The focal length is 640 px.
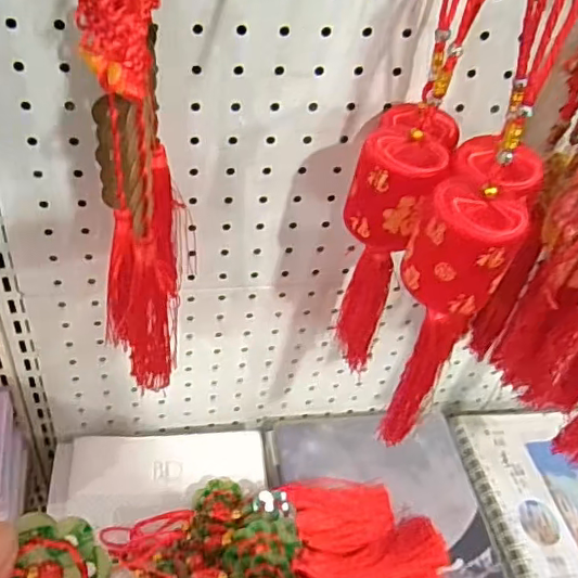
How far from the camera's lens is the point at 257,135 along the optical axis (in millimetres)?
409

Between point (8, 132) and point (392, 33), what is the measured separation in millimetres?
238

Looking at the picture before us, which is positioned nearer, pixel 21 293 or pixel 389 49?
pixel 389 49

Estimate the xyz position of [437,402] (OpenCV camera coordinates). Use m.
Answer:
(0.160, 0.122, 0.705)

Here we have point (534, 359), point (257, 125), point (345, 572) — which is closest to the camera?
point (257, 125)

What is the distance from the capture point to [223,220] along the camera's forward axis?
456 mm

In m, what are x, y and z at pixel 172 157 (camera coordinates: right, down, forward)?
(-0.075, -0.085, 0.406)

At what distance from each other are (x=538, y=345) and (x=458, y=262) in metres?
0.181

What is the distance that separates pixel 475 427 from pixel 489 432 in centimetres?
1.6

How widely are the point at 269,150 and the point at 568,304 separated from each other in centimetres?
22.3

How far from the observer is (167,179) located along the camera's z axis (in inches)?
14.91

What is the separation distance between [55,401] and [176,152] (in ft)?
0.951

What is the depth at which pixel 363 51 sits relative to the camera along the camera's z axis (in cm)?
38.0

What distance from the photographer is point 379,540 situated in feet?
1.849

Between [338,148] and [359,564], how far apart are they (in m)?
0.343

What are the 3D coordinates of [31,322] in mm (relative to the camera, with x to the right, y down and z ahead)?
(-204, 26, 498)

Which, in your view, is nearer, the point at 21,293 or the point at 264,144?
the point at 264,144

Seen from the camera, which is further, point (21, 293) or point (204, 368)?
point (204, 368)

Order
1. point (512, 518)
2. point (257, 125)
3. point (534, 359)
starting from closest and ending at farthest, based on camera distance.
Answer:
point (257, 125) → point (534, 359) → point (512, 518)

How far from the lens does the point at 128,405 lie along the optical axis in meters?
0.602

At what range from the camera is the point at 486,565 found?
1.881 ft

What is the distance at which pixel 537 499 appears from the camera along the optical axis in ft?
2.092

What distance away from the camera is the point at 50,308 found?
0.488 metres
